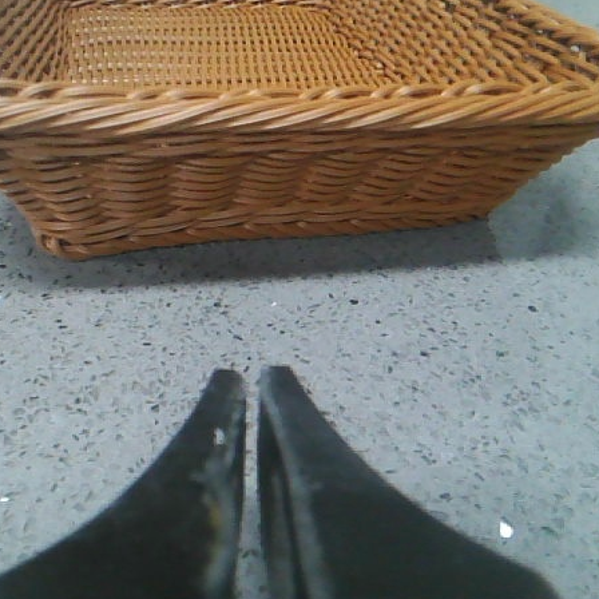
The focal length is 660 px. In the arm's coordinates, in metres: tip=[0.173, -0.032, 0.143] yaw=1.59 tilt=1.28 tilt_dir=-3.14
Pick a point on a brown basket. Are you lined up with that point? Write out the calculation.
Brown basket: pixel (265, 114)
Going straight down, the gripper lands at: (231, 559)
Offset right in the image: about 0.003 m
Offset up in the image: about 0.090 m
Image right, in the arm's axes = (cos(yaw), sin(yaw)) = (cos(1.59), sin(1.59)) = (-0.019, 1.000)
Image up, in the arm's axes = (-sin(yaw), cos(yaw)) = (-1.000, -0.019)
Move = offset right * image right + offset up * image up = 0.003 * (-0.019, 1.000) + 0.090 * (-1.000, -0.019) = (-0.090, 0.001) m
New position = tip + move = (0.173, -0.032) + (-0.090, 0.001) = (0.083, -0.031) m
Length of the move = sqrt((-0.090)^2 + 0.001^2) = 0.090 m
Lined up (within 0.02 m)? 0.090 >= 0.02, so no
